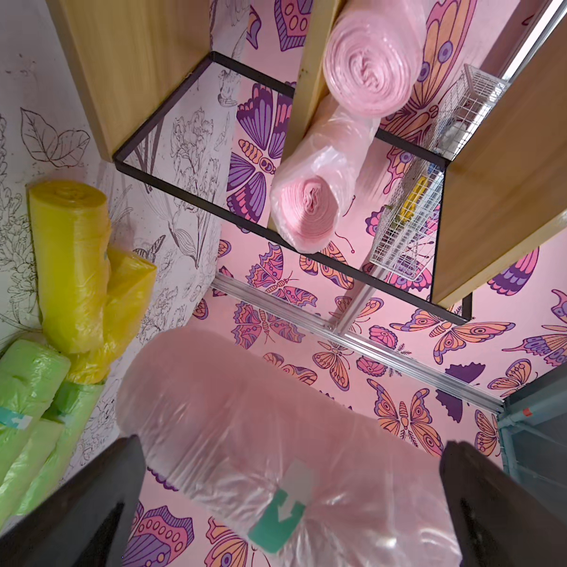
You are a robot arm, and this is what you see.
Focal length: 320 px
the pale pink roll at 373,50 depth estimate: 15.9 centimetres.
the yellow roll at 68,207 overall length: 14.5 centimetres.
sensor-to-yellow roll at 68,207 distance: 23.1 centimetres.
